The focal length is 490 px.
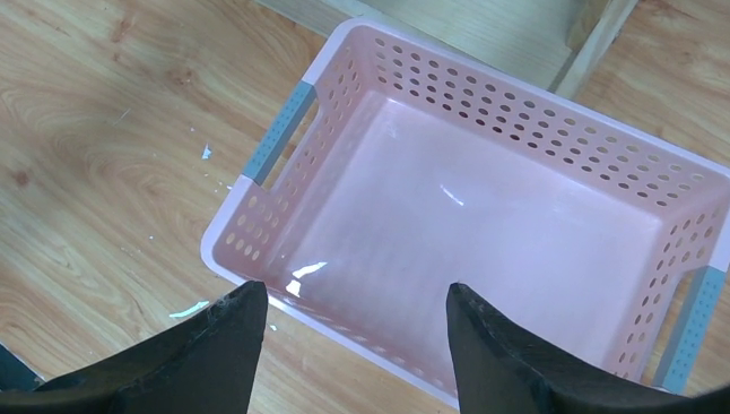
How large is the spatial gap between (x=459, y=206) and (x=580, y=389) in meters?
0.33

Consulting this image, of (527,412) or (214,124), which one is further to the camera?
(214,124)

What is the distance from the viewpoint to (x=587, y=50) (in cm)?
36.8

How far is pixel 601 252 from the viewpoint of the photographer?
369 mm

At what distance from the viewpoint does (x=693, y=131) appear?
393 mm

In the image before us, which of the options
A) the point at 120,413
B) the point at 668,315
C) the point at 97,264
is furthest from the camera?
the point at 97,264

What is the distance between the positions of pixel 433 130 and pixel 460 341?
310 millimetres

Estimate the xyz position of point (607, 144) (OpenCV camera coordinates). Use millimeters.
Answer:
(167, -43, 331)

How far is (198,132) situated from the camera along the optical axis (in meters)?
0.44

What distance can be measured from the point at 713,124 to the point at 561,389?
16.82 inches

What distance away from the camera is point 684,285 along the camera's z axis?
317mm

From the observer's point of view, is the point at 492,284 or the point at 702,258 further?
the point at 492,284

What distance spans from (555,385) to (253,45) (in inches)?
17.77

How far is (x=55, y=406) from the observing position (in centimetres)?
5.2

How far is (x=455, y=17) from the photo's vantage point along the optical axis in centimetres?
44.4

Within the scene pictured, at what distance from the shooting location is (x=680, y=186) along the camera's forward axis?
328 millimetres

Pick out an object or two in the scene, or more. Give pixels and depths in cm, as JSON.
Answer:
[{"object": "pink perforated plastic basket", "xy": [533, 131], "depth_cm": 36.3}]

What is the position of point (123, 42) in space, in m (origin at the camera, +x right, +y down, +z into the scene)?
(-0.233, -0.158, 0.479)
